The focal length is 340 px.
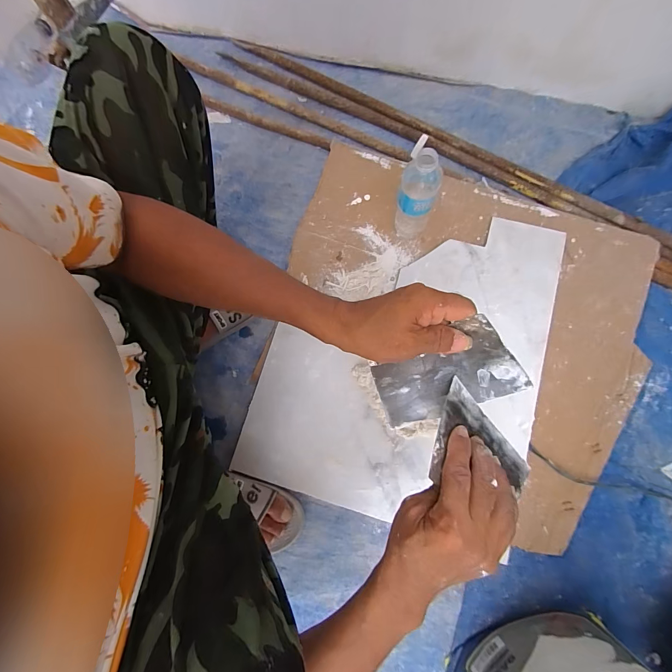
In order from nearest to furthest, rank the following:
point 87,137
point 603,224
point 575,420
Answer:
point 87,137, point 575,420, point 603,224

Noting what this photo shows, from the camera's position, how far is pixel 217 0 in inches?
31.27

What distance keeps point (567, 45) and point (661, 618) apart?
3.488ft

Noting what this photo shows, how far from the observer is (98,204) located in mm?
252

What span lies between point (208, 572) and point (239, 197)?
2.294ft

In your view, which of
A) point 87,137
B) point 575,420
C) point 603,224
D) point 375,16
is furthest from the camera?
point 375,16

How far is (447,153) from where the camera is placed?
2.410 ft

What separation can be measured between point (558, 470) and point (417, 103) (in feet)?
2.742

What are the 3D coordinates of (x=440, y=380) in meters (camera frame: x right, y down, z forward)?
(0.103, 0.043, 0.332)

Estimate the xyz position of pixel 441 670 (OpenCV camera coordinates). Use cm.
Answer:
(16.2, 51.5, 51.9)

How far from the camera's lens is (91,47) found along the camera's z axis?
323 millimetres

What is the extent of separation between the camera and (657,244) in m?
0.653

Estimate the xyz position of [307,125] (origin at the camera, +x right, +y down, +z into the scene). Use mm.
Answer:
(-66, -490, 785)

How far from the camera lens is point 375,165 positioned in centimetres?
71.8

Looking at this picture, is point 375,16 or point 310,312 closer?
point 310,312

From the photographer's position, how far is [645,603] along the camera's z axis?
1.756 feet

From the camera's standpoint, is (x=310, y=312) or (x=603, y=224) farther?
(x=603, y=224)

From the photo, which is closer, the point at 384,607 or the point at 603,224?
the point at 384,607

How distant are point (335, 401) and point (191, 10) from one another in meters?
1.003

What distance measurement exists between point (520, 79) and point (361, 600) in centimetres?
104.2

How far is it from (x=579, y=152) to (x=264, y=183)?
702mm

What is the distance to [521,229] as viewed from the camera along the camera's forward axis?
66.9cm

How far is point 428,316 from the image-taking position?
0.283 meters
